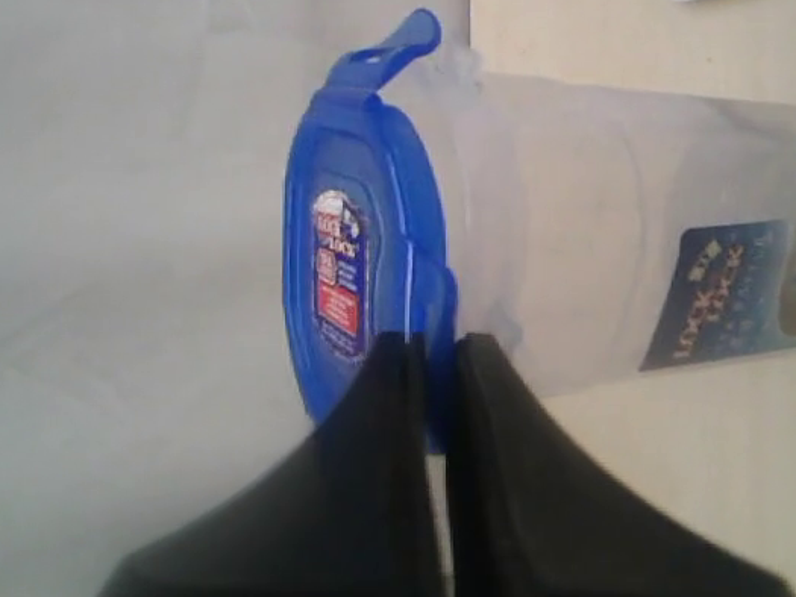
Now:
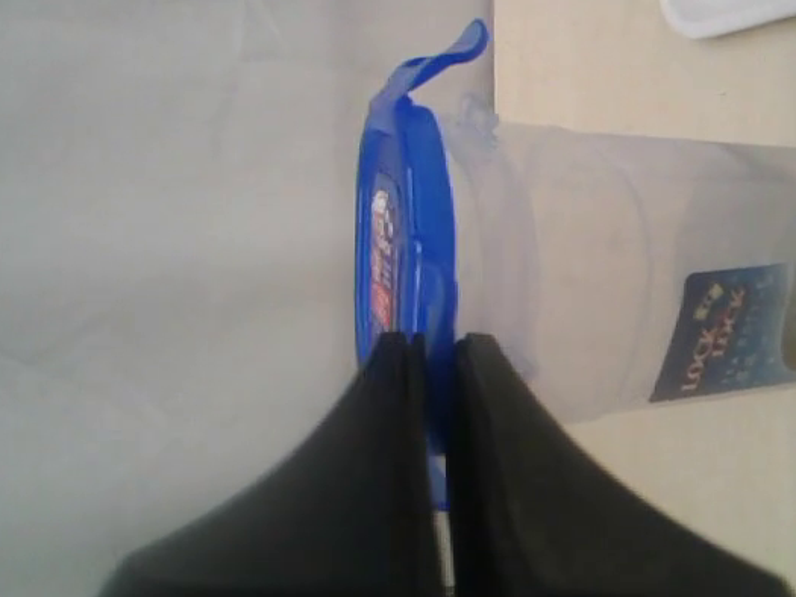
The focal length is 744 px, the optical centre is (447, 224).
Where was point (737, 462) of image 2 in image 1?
[724, 438]
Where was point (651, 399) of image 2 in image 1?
[641, 368]
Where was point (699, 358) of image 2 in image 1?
[693, 322]
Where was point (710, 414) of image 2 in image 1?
[695, 390]
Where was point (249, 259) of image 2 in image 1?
[218, 240]
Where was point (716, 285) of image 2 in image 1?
[713, 242]
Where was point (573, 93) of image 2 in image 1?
[553, 64]
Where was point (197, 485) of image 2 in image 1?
[167, 474]
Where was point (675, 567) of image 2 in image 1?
on the gripper
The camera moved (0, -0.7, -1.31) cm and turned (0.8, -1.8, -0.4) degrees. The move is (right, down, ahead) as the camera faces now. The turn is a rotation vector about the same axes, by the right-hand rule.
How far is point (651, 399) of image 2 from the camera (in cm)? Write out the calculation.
Same point in image 1: (641, 368)
Lens distortion: small
With the camera's turn undone = (641, 368) rotated by (-0.8, 1.8, 0.4) degrees = (666, 382)
Disparity in y = 382 − 399 = -17 px
Pixels from centre = 382 − 224 = 158 px
Depth = (focal length × move down − pixels from centre × move ahead) / disparity = (744 × (-0.7) − 158 × (-1.31)) / (-17) = (-520.8 − (-206.98)) / (-17) = -313.82 / (-17) = 18.5 cm
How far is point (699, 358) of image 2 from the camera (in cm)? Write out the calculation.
Same point in image 1: (693, 322)
Lens distortion: small
With the camera's turn undone = (693, 322) rotated by (-0.8, 1.8, 0.4) degrees = (719, 336)
Disparity in y = 336 − 358 = -22 px
Pixels from centre = 336 − 224 = 112 px
Depth = (focal length × move down − pixels from centre × move ahead) / disparity = (744 × (-0.7) − 112 × (-1.31)) / (-22) = (-520.8 − (-146.72)) / (-22) = -374.08 / (-22) = 17.0 cm
